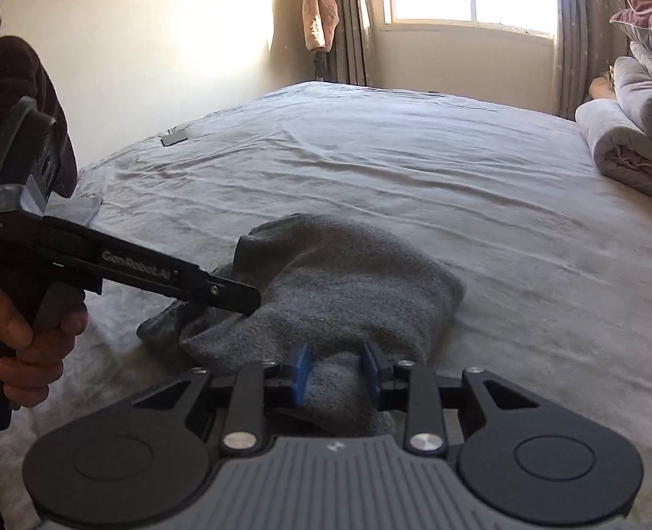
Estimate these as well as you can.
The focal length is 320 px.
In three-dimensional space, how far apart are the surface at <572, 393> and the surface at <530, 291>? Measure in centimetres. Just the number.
10.4
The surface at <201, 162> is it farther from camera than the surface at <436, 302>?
yes
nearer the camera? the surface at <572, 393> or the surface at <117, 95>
surface at <572, 393>
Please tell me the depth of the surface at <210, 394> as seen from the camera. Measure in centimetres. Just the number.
8.2
